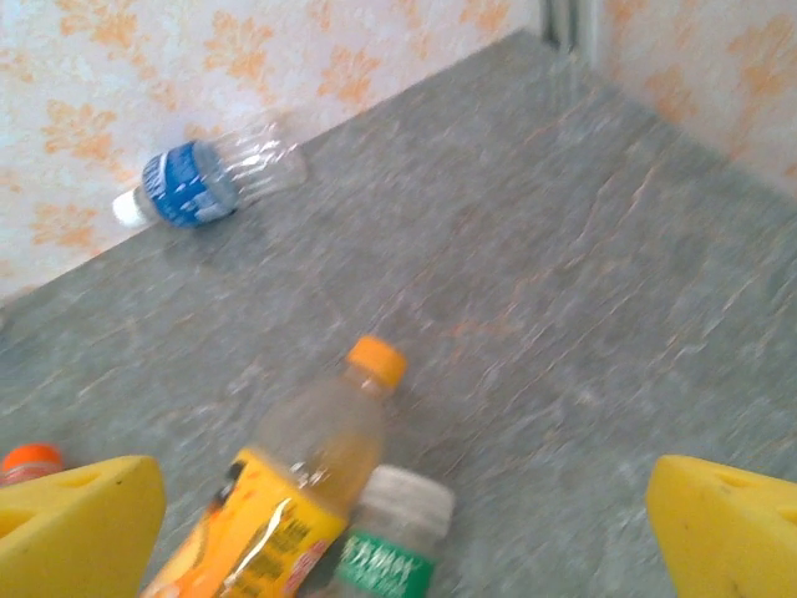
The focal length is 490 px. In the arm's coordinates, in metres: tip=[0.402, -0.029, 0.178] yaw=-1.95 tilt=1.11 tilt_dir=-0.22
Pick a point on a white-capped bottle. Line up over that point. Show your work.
White-capped bottle: at (392, 536)
Where the gripper would land: (511, 577)
Offset right in the picture: about -0.041 m
Offset up in the picture: about 0.011 m
Picture right, in the arm's axes = (cos(yaw), sin(yaw)) = (cos(-1.95), sin(-1.95)) = (-0.370, -0.929)
Picture up, in the arm's axes = (-sin(yaw), cos(yaw)) = (0.929, -0.370)
Move = offset right * picture right + offset up * picture up = -0.041 * (-0.370, -0.929) + 0.011 * (0.929, -0.370) = (0.025, 0.034) m
Goal = tip + move = (0.402, -0.029) + (0.025, 0.034) = (0.427, 0.005) m
Length of the move = sqrt(0.025^2 + 0.034^2) = 0.042 m
Already lined up (within 0.02 m)? 0.042 >= 0.02, so no
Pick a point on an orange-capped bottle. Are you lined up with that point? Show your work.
Orange-capped bottle: at (306, 480)
Where the gripper would land: (511, 577)
Offset right in the picture: about -0.080 m
Offset up in the picture: about 0.035 m
Picture right, in the arm's axes = (cos(yaw), sin(yaw)) = (cos(-1.95), sin(-1.95)) = (-0.370, -0.929)
Picture up, in the arm's axes = (-sin(yaw), cos(yaw)) = (0.929, -0.370)
Move = offset right * picture right + offset up * picture up = -0.080 * (-0.370, -0.929) + 0.035 * (0.929, -0.370) = (0.062, 0.061) m
Goal = tip + move = (0.402, -0.029) + (0.062, 0.061) = (0.464, 0.032) m
Length of the move = sqrt(0.062^2 + 0.061^2) = 0.087 m
Lined up (within 0.02 m)? 0.087 >= 0.02, so no
